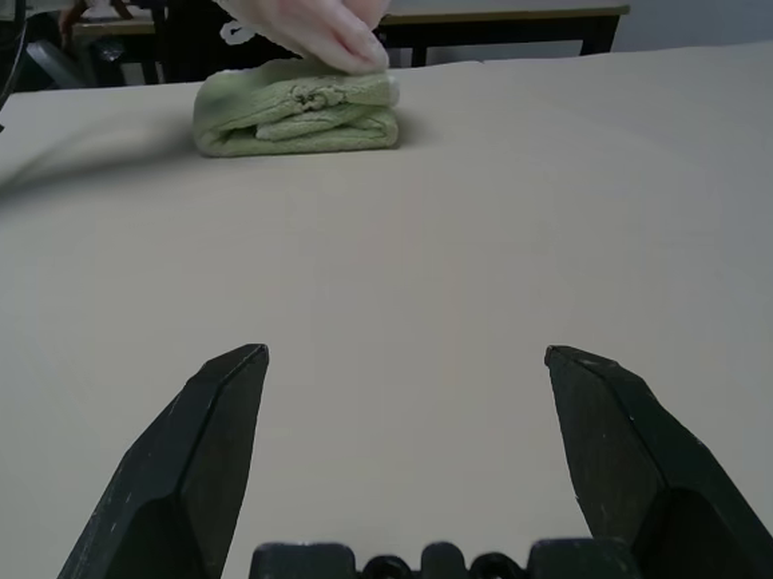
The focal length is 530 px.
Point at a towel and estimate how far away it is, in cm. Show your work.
Pixel: (284, 106)
Edge pixels: (195, 110), (396, 102)
Apparent size = √((396 - 195)² + (110 - 102)²) = 201 px
Physical size ≈ 17.7 cm
Distance = focal length × physical size / apparent size = 530 × 17.7 / 201 = 46.7 cm
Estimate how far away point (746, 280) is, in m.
0.314
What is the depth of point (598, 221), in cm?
36.8
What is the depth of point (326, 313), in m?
0.268
